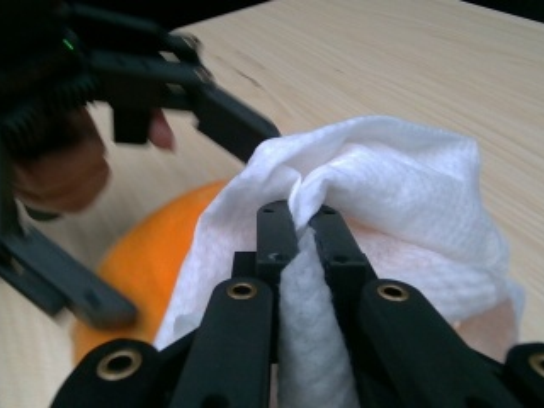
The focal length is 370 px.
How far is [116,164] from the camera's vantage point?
293 mm

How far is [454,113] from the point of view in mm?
320

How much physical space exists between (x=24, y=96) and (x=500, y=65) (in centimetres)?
41.3

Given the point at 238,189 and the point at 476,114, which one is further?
the point at 476,114

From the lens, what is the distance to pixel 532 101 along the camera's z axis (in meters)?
0.329

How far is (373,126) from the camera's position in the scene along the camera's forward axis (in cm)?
10.3

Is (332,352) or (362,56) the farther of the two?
(362,56)

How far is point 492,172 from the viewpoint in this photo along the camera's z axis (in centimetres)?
26.7

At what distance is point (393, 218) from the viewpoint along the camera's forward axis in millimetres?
108

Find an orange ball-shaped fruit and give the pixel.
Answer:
(140, 255)

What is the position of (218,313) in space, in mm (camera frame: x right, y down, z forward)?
(-9, 19, 63)

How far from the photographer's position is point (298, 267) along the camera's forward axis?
7.9cm

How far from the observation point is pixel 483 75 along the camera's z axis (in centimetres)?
36.2

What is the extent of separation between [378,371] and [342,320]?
0.052 ft

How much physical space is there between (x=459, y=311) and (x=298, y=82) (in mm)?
310

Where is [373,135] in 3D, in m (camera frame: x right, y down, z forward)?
(0.028, -0.019, 0.105)

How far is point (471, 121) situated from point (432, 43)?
0.506 feet

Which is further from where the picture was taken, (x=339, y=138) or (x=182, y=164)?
(x=182, y=164)

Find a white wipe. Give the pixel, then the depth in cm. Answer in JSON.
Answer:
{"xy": [393, 179], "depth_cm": 10.3}
